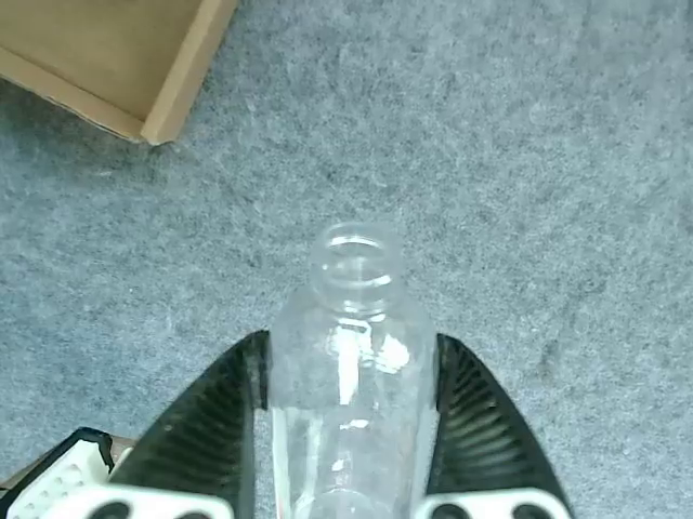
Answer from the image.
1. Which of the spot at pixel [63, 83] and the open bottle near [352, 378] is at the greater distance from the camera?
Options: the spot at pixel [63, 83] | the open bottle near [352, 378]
the spot at pixel [63, 83]
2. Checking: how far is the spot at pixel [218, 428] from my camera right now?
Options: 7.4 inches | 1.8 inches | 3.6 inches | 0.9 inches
3.6 inches
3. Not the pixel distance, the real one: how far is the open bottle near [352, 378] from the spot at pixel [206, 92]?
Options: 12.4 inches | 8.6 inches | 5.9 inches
5.9 inches
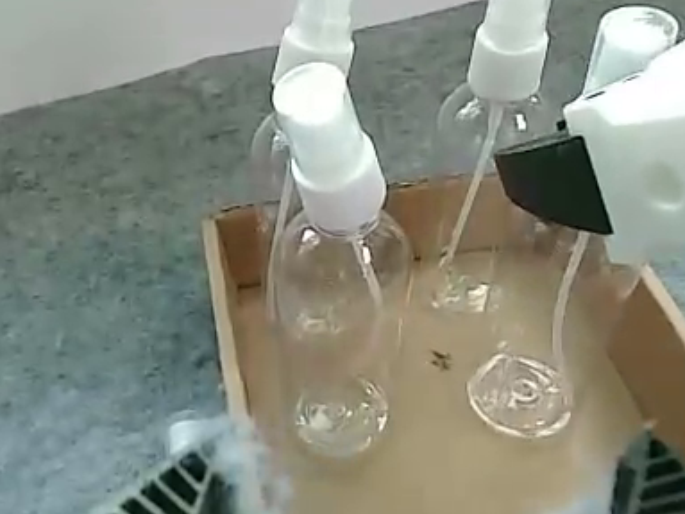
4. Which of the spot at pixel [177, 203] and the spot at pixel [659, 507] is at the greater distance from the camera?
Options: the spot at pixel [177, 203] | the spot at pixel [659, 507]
the spot at pixel [177, 203]
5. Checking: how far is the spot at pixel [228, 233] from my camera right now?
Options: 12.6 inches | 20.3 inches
12.6 inches
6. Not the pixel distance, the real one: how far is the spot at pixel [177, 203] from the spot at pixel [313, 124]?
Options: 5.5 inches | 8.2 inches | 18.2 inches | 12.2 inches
8.2 inches
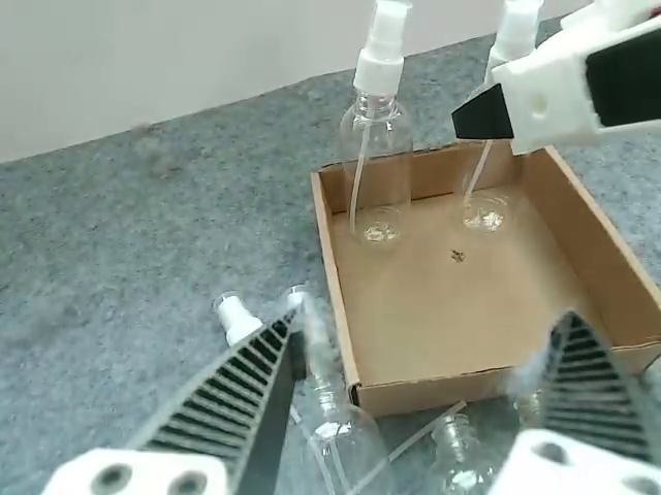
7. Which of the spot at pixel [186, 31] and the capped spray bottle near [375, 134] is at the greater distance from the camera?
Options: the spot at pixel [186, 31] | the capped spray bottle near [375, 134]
the spot at pixel [186, 31]
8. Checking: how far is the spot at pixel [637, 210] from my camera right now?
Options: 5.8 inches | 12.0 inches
12.0 inches
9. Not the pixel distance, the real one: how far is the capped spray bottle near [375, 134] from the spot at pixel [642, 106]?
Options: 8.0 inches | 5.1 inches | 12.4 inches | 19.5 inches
5.1 inches
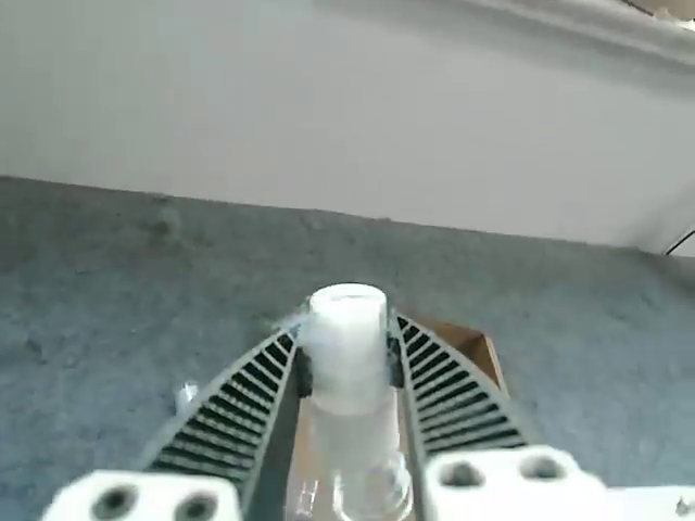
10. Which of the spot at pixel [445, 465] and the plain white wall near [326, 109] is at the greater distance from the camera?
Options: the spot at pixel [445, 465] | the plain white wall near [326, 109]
the plain white wall near [326, 109]
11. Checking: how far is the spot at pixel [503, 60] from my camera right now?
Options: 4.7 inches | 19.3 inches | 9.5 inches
19.3 inches
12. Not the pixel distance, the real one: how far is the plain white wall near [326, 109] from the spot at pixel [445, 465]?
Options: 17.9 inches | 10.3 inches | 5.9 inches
17.9 inches
